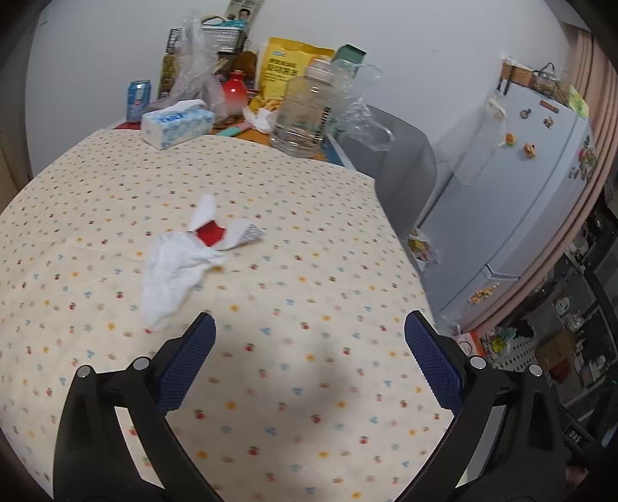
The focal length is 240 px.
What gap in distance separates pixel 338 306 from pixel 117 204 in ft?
1.006

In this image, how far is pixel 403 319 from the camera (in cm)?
26.1

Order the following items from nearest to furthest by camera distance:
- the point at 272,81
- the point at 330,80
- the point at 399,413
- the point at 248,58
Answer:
the point at 399,413 → the point at 330,80 → the point at 272,81 → the point at 248,58

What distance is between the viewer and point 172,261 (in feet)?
0.604

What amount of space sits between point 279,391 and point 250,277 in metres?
0.116

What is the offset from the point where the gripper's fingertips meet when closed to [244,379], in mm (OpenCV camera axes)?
(-50, 69, 30)

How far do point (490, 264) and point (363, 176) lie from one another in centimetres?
77.4

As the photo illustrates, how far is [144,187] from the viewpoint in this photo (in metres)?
0.275

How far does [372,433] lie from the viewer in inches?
5.97

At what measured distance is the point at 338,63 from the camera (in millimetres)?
453

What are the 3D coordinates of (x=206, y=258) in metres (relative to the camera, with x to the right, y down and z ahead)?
(-0.092, 0.010, 0.200)

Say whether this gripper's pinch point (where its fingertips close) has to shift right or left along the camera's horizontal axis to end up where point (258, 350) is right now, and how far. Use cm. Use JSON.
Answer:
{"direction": "left", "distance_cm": 4.2}

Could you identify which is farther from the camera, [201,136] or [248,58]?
[248,58]

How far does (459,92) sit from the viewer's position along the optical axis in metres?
0.777

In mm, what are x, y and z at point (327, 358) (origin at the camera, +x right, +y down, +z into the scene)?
(17, 100, 197)

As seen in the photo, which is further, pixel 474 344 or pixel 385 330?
pixel 474 344

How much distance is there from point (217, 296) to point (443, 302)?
1187 mm

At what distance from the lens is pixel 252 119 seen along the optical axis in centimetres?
59.3

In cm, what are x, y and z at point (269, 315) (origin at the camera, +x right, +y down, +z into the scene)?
(-3.6, 6.2, 21.2)

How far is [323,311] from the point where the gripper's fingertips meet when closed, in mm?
110

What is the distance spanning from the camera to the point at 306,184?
1.392 ft

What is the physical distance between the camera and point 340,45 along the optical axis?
65.8cm

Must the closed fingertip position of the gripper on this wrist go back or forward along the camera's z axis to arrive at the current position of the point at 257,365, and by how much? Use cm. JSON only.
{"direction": "forward", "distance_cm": 4.3}

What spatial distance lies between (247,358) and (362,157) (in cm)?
87.1

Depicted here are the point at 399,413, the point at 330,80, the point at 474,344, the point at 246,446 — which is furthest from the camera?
the point at 474,344

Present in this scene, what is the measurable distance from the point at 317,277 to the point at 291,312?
0.059 meters

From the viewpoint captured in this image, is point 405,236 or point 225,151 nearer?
point 225,151
